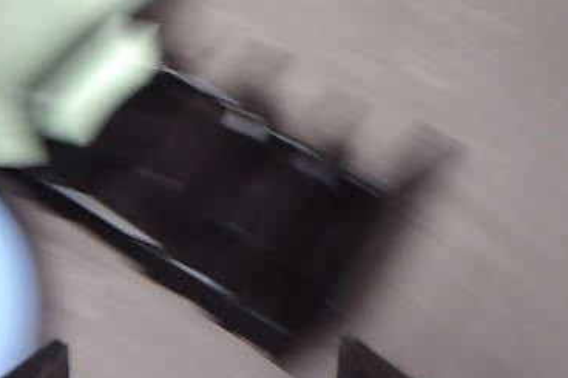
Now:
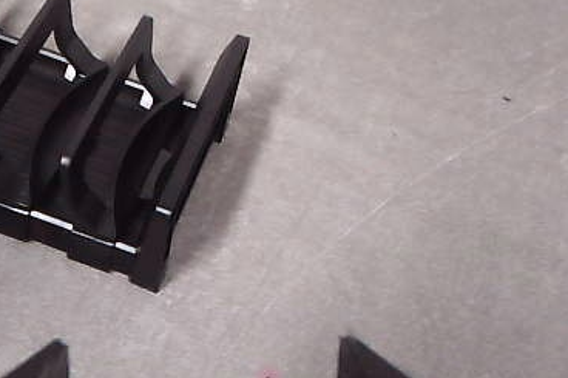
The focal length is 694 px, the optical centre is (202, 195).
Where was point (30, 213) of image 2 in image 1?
[190, 271]
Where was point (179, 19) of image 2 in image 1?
[365, 91]
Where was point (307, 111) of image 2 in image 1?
[481, 220]
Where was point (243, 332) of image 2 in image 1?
out of view
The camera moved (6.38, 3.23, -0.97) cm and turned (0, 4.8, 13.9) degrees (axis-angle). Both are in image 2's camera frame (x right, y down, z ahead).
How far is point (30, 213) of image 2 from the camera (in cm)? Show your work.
In image 1: (190, 271)
Lens distortion: small
Without the rotation = (190, 271) rotated by (0, -4.8, -13.9) degrees = (151, 279)
Parallax in x = 151 − 30 = 121 px
Pixels from centre = 151 − 202 = -51 px
Depth = (focal length × move right − pixels from centre × move ahead) / parallax = (694 × 6.38 − (-51) × (-0.97)) / 121 = (4427.72 − 49.47) / 121 = 4378.25 / 121 = 36.2 cm
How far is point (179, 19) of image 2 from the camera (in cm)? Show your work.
In image 1: (365, 91)
Lens distortion: small
Without the rotation = (365, 91) rotated by (0, -4.8, -13.9) degrees = (276, 64)
Parallax in x = 276 − 179 = 97 px
Pixels from centre = 276 − 202 = 74 px
Depth = (focal length × move right − pixels from centre × move ahead) / parallax = (694 × 6.38 − 74 × (-0.97)) / 97 = (4427.72 − (-71.78)) / 97 = 4499.5 / 97 = 46.4 cm
